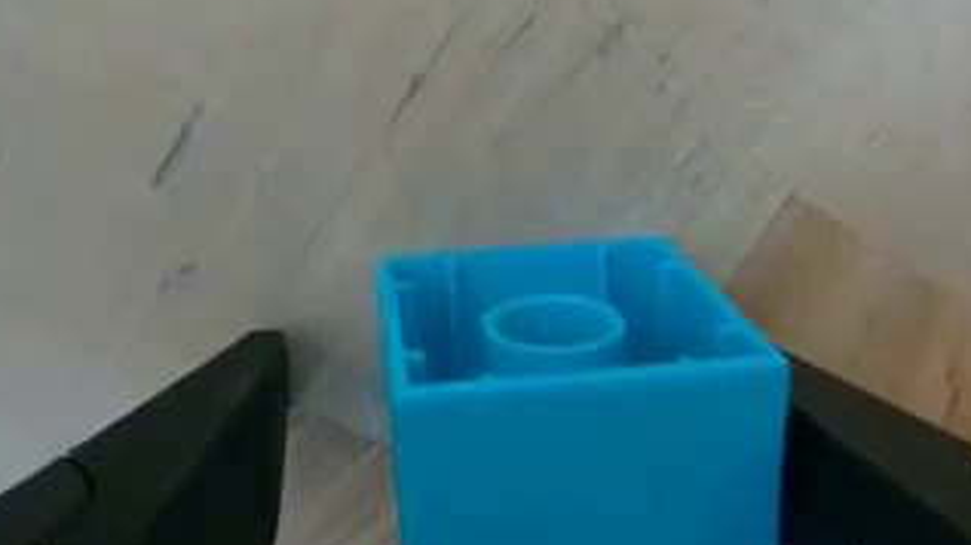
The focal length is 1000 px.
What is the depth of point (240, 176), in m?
0.10
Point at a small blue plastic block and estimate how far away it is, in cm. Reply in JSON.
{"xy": [589, 384], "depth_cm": 7.6}
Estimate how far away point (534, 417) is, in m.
0.08
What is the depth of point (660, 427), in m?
0.08
